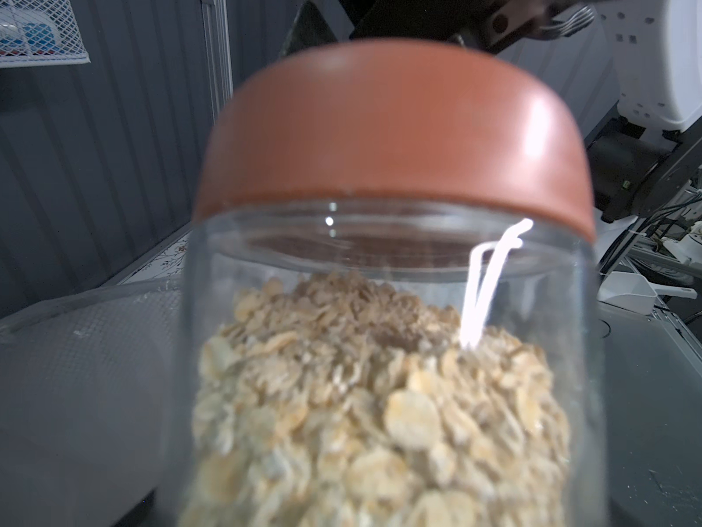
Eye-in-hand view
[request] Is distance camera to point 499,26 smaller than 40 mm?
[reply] No
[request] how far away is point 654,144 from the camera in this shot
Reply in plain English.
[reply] The depth is 272 mm.
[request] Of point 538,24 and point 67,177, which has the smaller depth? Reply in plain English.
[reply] Point 538,24 is closer.
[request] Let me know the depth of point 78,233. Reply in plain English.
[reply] Around 518 mm.
